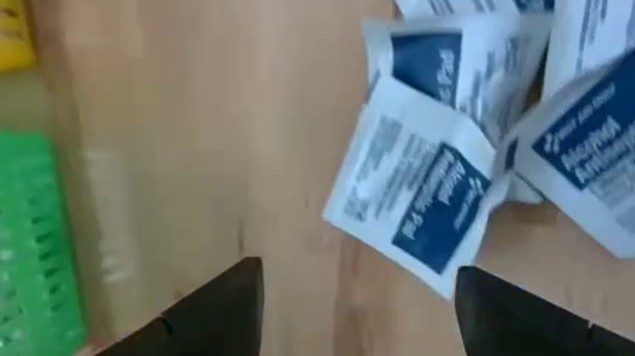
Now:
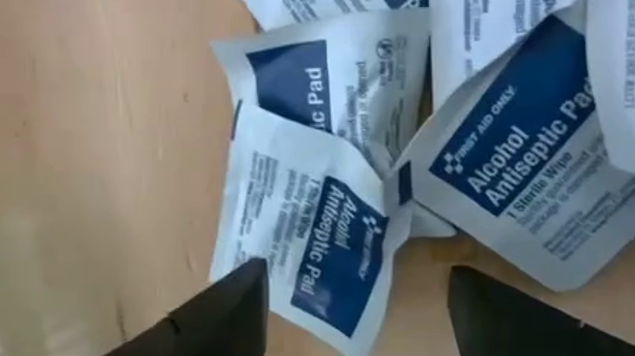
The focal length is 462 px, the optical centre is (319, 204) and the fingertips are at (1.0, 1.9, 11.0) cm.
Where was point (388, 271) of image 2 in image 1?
[481, 225]
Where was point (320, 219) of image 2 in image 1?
[429, 177]
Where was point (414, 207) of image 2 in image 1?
[512, 176]
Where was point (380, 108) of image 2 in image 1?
[499, 92]
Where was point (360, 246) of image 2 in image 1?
[459, 203]
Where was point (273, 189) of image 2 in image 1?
[393, 147]
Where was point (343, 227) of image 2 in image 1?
[448, 186]
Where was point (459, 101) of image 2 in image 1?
[567, 93]
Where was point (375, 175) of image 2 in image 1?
[489, 146]
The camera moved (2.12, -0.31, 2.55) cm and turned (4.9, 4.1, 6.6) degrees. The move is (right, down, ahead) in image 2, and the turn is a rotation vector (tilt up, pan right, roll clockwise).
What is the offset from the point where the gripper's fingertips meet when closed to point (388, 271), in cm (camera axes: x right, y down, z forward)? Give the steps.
Match in image 1: (481, 225)
Lens distortion: small
Corrected for the turn = (481, 225) rotated by (-4.9, -4.1, -6.6) degrees = (449, 247)
Disparity in x = 449 - 388 = 61 px
Pixels from centre = 449 - 319 = 130 px
Depth = (focal length · move right - pixels from centre · move ahead) / disparity = (462 · 2.12 - 130 · 2.55) / 61 = (979.44 - 331.5) / 61 = 647.94 / 61 = 10.6 cm
Right of the camera = (x - centre x) · depth / focal length = (388 - 319) · 10.6 / 462 = 1.6 cm
Down from the camera = (y - centre y) · depth / focal length = (271 - 204) · 10.6 / 462 = 1.5 cm
From the fingertips = (right, down, depth) - fingertips = (1.6, 1.5, 10.6) - (1.0, 1.9, 11.0) = (0.6, -0.4, -0.4) cm
Between the fingers? yes
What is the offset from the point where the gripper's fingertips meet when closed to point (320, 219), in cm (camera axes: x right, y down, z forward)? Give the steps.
Match in image 1: (429, 177)
Lens distortion: small
Corrected for the turn = (429, 177) rotated by (-4.9, -4.1, -6.6) degrees = (393, 206)
Disparity in x = 393 - 320 = 73 px
Pixels from centre = 393 - 319 = 74 px
Depth = (focal length · move right - pixels from centre · move ahead) / disparity = (462 · 2.12 - 74 · 2.55) / 73 = (979.44 - 188.7) / 73 = 790.74 / 73 = 10.8 cm
Right of the camera = (x - centre x) · depth / focal length = (320 - 319) · 10.8 / 462 = 0.0 cm
Down from the camera = (y - centre y) · depth / focal length = (219 - 204) · 10.8 / 462 = 0.4 cm
From the fingertips = (right, down, depth) - fingertips = (0.0, 0.4, 10.8) - (1.0, 1.9, 11.0) = (-1.0, -1.5, -0.2) cm
Between the fingers? maybe
